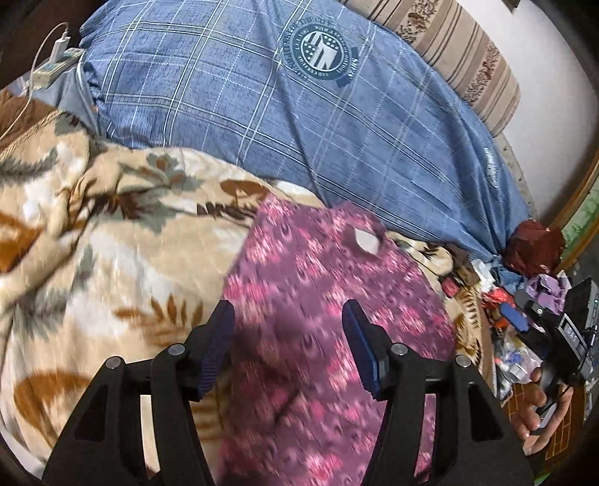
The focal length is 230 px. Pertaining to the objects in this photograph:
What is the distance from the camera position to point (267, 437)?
0.488 feet

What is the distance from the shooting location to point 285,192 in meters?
0.40

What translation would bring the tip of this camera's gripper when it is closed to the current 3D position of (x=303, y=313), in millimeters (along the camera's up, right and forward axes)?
(-38, 15, 110)

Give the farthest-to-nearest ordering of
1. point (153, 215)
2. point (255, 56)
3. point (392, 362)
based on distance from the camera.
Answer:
point (255, 56)
point (153, 215)
point (392, 362)

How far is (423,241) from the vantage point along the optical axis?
0.51m

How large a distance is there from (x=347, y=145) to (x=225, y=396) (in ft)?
1.41

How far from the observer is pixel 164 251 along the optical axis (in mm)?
225

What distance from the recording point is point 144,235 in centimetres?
21.6

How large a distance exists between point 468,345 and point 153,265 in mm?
588

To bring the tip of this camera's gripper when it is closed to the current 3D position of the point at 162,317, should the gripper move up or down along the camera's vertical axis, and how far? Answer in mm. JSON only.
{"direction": "down", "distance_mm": 33}

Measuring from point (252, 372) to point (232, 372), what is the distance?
1.8 centimetres

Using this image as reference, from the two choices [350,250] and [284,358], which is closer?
[284,358]

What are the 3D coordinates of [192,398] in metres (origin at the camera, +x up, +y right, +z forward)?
(-0.053, -0.033, 0.062)

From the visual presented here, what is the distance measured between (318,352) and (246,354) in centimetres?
7.3

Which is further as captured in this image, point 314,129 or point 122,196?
point 314,129

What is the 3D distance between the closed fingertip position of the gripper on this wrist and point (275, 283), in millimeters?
125

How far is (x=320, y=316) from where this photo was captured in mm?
247

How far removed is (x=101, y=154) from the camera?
0.22m

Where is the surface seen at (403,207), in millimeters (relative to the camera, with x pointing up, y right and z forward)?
(84, 257, 469)

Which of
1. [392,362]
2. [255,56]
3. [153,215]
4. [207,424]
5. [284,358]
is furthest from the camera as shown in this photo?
[255,56]

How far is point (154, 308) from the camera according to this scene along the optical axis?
18.5 centimetres

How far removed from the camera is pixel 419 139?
0.41 m

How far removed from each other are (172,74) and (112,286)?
35.2cm

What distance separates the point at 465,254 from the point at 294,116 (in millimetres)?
584

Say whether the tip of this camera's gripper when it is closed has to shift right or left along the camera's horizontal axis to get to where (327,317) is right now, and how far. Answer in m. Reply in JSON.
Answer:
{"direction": "right", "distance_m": 0.044}

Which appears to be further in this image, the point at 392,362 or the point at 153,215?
the point at 153,215

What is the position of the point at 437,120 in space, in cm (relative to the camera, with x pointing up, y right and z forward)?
(28.6, 34.0, 38.9)
